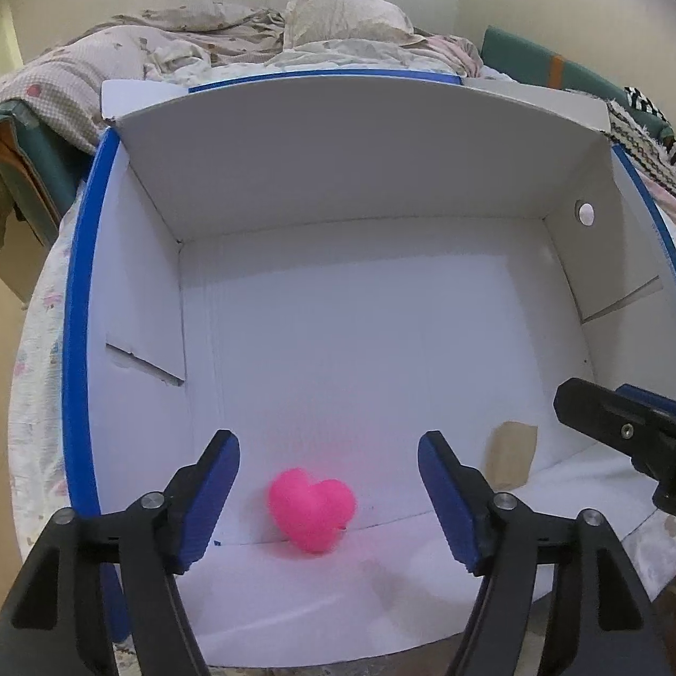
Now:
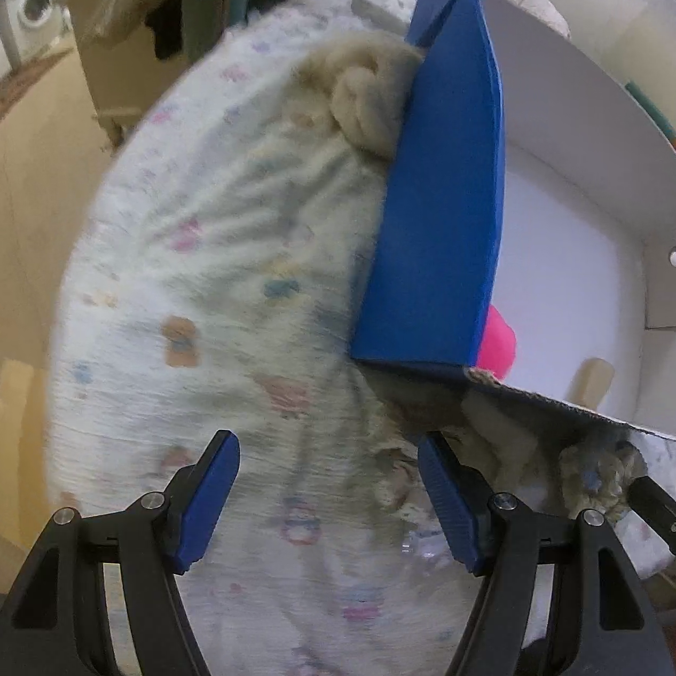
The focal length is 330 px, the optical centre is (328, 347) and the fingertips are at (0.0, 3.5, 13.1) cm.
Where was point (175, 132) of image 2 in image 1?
[32, 381]
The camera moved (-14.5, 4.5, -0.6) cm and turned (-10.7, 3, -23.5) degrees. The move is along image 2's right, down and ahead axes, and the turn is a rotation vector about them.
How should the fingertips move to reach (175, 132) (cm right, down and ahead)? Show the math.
Match in image 1: (32, 381)
Lens distortion: too large to triangulate
Depth: about 18.7 cm
Right of the camera: about -11.3 cm
Down from the camera: about -16.0 cm
From the fingertips = (right, down, depth) - fingertips = (-11.3, -16.0, 18.7) - (0.0, 3.5, 13.1) = (-11.3, -19.5, 5.6) cm
Would closing now pinch that exact spot? no
